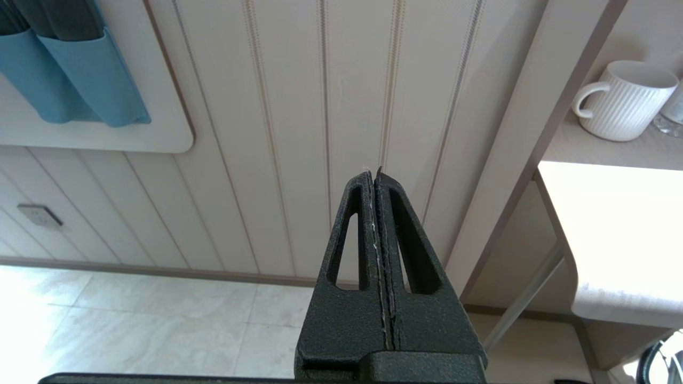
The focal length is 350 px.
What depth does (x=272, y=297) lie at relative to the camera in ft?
3.700

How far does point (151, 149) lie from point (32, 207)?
0.511 meters

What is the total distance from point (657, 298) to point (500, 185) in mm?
277

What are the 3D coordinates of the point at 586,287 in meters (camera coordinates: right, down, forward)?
(0.272, 0.102, 0.391)

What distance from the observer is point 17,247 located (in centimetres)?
115.0

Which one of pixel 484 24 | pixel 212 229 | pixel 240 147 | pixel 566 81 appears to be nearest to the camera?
pixel 566 81

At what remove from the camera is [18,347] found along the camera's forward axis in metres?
1.043

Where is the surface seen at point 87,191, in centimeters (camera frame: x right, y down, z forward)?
(-68.0, -1.5, 90.9)

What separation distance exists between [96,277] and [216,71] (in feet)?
3.133

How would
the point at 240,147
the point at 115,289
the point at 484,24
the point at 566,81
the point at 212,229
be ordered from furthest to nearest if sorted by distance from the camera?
the point at 115,289, the point at 212,229, the point at 240,147, the point at 484,24, the point at 566,81

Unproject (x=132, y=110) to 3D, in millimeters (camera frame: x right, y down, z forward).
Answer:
(-419, -170, 680)

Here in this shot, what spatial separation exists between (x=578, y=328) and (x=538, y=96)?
907 millimetres

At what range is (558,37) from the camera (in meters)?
0.452

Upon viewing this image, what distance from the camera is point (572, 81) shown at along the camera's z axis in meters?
0.412

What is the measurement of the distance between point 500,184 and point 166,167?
732 mm

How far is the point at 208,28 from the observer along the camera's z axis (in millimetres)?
587

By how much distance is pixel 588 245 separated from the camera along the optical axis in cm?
41.6

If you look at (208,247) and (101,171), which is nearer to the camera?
(101,171)

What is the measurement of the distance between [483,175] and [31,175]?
3.630 feet

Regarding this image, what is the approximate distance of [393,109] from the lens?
0.674 metres

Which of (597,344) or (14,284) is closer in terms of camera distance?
(597,344)

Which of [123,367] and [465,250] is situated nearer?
[465,250]

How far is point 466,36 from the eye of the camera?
1.861 ft
